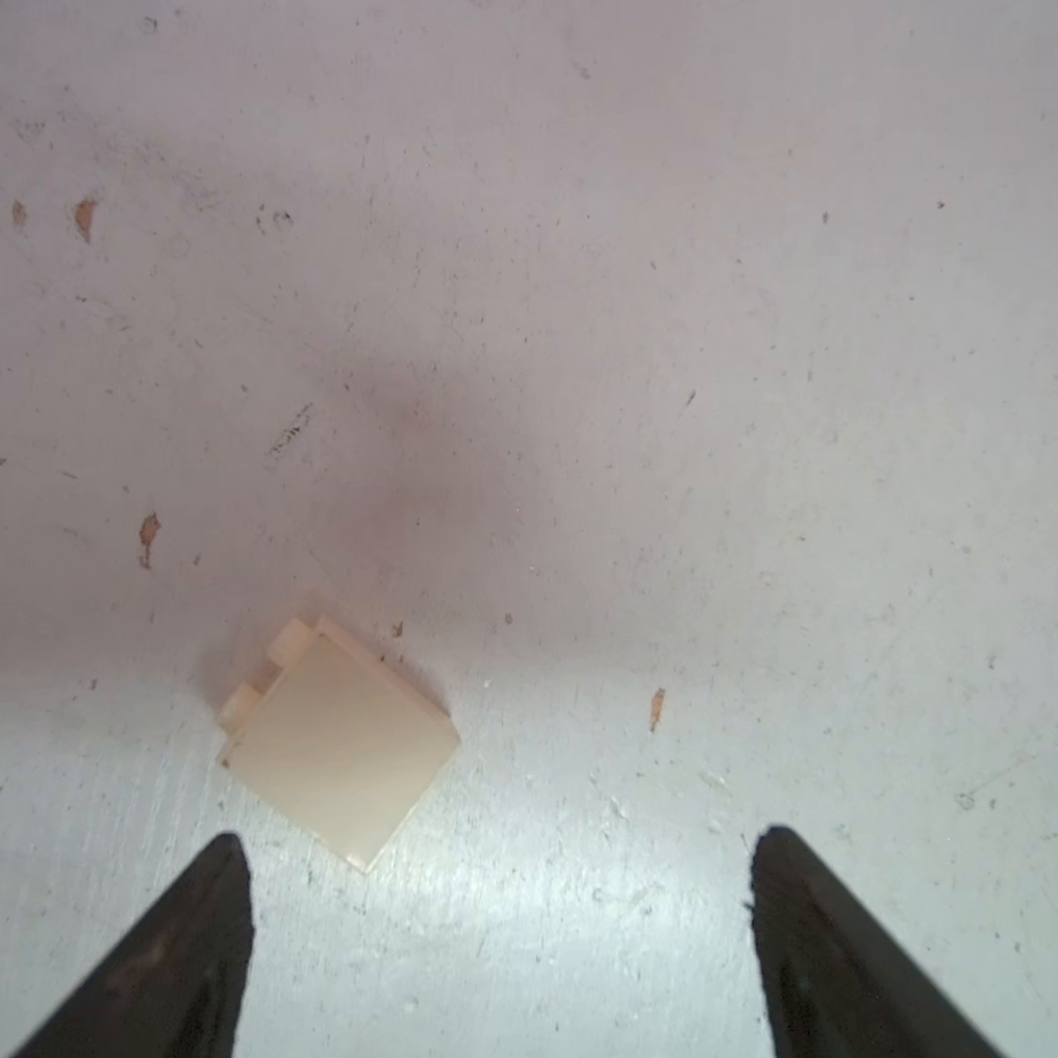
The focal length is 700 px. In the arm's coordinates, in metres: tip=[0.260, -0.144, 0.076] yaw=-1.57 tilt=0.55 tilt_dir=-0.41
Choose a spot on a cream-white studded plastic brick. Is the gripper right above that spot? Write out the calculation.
Cream-white studded plastic brick: pixel (336, 746)
Going straight down, the gripper lands at: (424, 736)
Offset right in the image: about -0.019 m
Offset up in the image: about 0.001 m
Image right, in the arm's axes = (cos(yaw), sin(yaw)) = (cos(-1.57), sin(-1.57)) = (0.001, -1.000)
Image up, in the arm's axes = (-sin(yaw), cos(yaw)) = (1.000, 0.001)
Move = offset right * image right + offset up * image up = -0.019 * (0.001, -1.000) + 0.001 * (1.000, 0.001) = (0.001, 0.019) m
Target = tip + move = (0.260, -0.144) + (0.001, 0.019) = (0.261, -0.125) m
Length of the move = sqrt(0.001^2 + 0.019^2) = 0.019 m
Lined up (within 0.02 m)? 0.019 < 0.02, so yes
